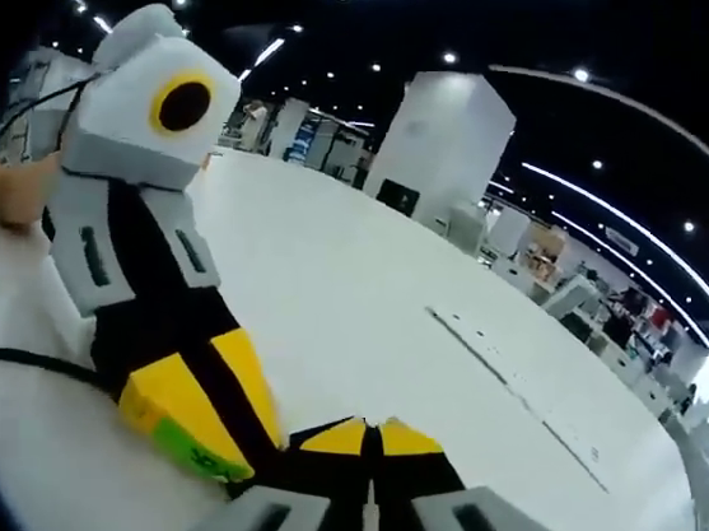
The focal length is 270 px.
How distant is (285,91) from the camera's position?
496.0 cm

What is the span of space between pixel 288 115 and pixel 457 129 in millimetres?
4368

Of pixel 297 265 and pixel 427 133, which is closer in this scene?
pixel 297 265

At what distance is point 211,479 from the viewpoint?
0.066 m

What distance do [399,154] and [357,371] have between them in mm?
3068

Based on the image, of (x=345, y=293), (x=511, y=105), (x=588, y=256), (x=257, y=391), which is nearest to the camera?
(x=257, y=391)

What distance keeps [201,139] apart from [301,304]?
5.84 inches

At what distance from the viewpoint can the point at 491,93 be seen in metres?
2.308

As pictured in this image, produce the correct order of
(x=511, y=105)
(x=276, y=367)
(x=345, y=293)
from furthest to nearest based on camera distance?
(x=511, y=105)
(x=345, y=293)
(x=276, y=367)

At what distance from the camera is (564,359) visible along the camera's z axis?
0.344 meters

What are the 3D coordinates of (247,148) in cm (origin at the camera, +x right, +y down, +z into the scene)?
(-200.9, -222.9, 440.7)

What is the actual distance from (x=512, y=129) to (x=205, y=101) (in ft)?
12.125

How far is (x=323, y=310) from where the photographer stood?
0.215 metres

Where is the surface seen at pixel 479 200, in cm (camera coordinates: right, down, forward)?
(148.1, -81.1, 290.9)

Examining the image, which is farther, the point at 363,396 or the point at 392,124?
the point at 392,124

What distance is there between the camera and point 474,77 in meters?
2.178

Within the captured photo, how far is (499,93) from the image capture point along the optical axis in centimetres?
255.0

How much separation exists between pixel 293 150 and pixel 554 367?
20.232 ft

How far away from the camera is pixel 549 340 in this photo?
0.405 metres

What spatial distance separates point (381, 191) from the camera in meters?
2.776

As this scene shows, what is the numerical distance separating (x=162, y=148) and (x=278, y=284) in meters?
0.162

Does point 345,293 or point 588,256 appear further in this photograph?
point 588,256

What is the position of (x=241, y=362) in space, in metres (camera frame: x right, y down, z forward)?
(-0.041, 0.034, 0.085)
